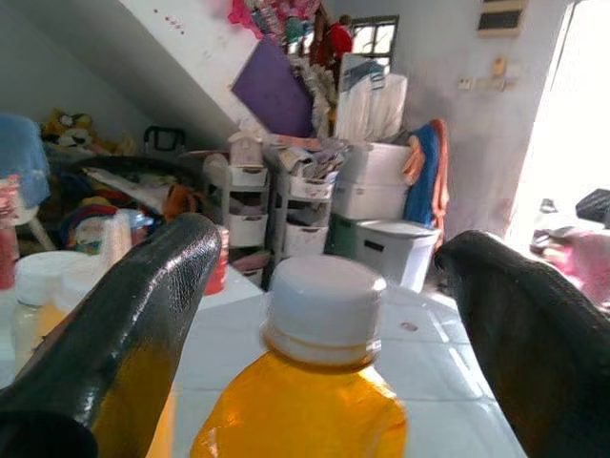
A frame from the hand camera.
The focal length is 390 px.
Work out how much farther the spot at [455, 438] lies from the camera than the spot at [214, 230] does. A rough figure will do. Answer in a sentence.
=> The spot at [455, 438] sits 23 cm further back.
Compute the depth of the spot at [529, 287] in camera coordinates. A rough figure will do. Tell me briefly.
=> Somewhere near 7 cm.
What's the 3D distance the spot at [132, 312] to the spot at [310, 445]? A rough figure will do. Answer in a sentence.
=> I get 6 cm.
Are the camera and the spot at [490, 243] more than 4 cm apart? True or false?
=> True.
The spot at [132, 312] — depth? A rough figure will do. Tell me briefly.
=> About 6 cm.
Taking 3 cm as the threshold, is the spot at [142, 256] beyond it from the camera? True or false?
=> True.
